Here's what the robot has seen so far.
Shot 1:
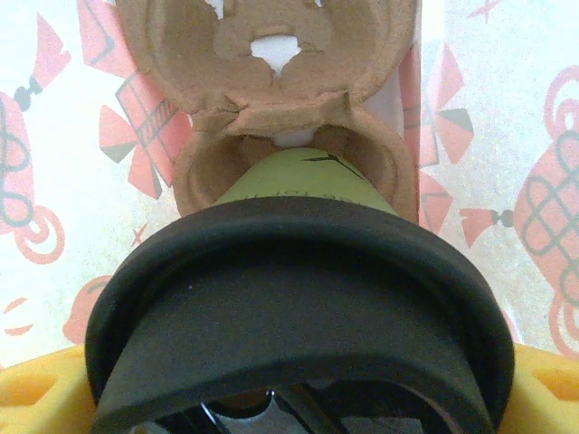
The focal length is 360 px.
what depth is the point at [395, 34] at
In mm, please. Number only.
141
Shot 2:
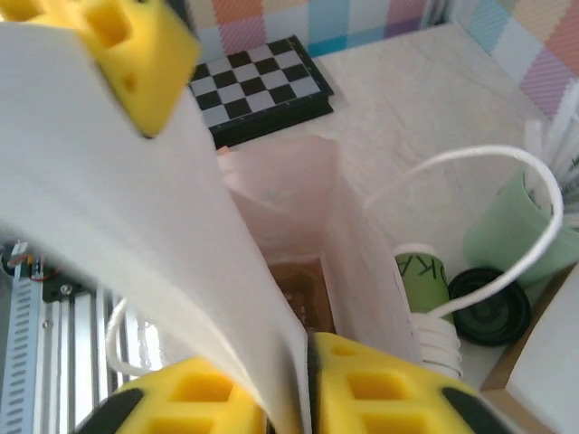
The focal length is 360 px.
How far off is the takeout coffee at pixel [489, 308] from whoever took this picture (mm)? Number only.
422
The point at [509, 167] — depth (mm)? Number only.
542
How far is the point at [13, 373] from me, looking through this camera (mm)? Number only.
445
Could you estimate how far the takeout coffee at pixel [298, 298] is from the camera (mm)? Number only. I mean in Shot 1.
54
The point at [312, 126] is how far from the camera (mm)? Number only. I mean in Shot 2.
611
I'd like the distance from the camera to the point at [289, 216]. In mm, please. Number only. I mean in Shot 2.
327
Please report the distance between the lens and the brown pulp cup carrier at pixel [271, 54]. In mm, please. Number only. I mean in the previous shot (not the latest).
168
